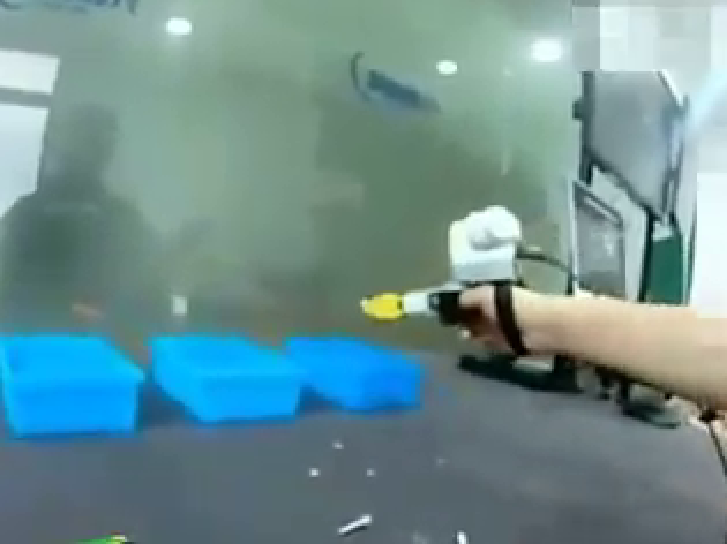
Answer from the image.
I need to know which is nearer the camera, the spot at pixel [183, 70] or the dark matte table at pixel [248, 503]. The dark matte table at pixel [248, 503]
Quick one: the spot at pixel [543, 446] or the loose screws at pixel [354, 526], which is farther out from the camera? The spot at pixel [543, 446]
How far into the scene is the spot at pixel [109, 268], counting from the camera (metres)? 0.622 metres
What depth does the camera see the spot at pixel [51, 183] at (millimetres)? 555 millimetres
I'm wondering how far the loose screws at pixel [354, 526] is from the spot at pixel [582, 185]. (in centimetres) 87.7 centimetres
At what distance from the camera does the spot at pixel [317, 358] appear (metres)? 0.588 metres
